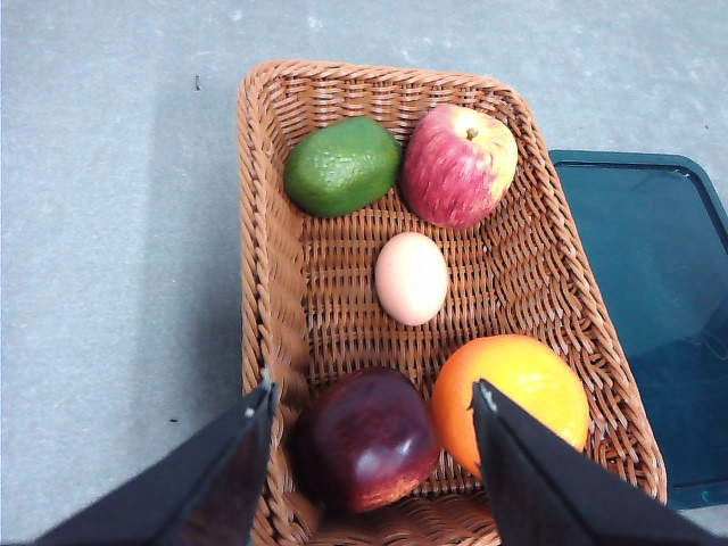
Question: Looking at this photo, what's the depth of point (x=514, y=121)?
Answer: roughly 358 mm

Question: In this image, which is closer: point (x=42, y=323) or point (x=542, y=506)?
Answer: point (x=542, y=506)

Question: What distance is point (x=106, y=241) from the camera at?
Answer: roughly 319 mm

Question: depth from camera for point (x=640, y=17)
Answer: roughly 576 mm

Question: Estimate depth: point (x=143, y=280).
Answer: roughly 312 mm

Question: Guess how far point (x=65, y=473) is from the lens.
Answer: roughly 256 mm

